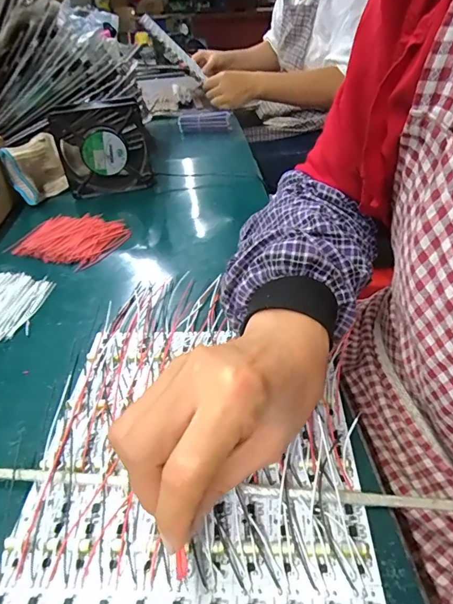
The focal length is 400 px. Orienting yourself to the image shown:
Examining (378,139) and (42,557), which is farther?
(378,139)

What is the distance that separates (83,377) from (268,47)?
1242mm

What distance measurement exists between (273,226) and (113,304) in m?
0.164

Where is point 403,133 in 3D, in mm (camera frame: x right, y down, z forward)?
(98, -94, 221)

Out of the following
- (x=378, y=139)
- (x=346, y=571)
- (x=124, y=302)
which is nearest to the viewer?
(x=346, y=571)

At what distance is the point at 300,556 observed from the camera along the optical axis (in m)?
0.205

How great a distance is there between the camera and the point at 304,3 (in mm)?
991

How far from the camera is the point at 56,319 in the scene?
0.378 meters

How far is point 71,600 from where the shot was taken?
0.197 metres

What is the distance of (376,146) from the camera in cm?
24.2

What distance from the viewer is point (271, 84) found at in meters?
0.932

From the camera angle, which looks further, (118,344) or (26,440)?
(118,344)

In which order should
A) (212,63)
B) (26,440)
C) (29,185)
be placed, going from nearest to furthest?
(26,440) → (29,185) → (212,63)

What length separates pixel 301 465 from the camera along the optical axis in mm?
240

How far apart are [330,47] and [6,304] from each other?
905 millimetres

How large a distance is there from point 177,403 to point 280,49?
119.7cm

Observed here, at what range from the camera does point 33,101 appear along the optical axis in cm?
62.0

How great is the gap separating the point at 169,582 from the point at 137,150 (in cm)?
65.2

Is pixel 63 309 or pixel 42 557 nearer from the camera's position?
pixel 42 557

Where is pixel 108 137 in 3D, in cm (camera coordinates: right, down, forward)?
(-16.0, -22.4, 54.3)

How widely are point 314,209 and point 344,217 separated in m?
0.028

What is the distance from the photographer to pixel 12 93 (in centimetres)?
60.1

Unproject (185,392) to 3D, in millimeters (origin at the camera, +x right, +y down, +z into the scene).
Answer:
(-19, 42, 184)
